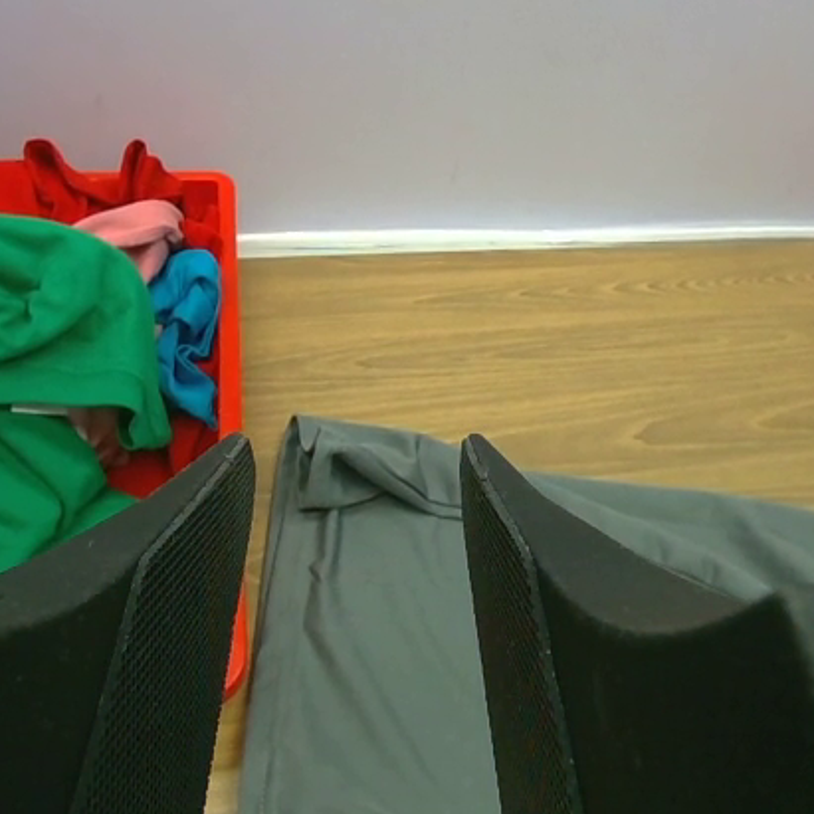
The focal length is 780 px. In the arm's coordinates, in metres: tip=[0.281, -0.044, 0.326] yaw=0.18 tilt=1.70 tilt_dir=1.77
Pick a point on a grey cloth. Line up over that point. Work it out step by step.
Grey cloth: pixel (369, 729)
Going straight down, the gripper lands: below the picture
Offset right in the picture ≈ 0.027 m
Offset up in the picture ≈ 0.071 m
Picture right, in the arm's axes = (cos(yaw), sin(yaw)) = (cos(0.18), sin(0.18)) = (0.984, 0.179)
Picture up, in the arm's axes = (-sin(yaw), cos(yaw)) = (-0.179, 0.984)
Move = offset right · picture right + offset up · picture up = 0.027 · (0.984, 0.179) + 0.071 · (-0.179, 0.984) = (0.014, 0.075) m
Goal = tip + move = (0.281, -0.044) + (0.014, 0.075) = (0.295, 0.031) m
Length of the move = √(0.014² + 0.075²) = 0.076 m
Already lined up (within 0.02 m)? 0.076 ≥ 0.02, so no
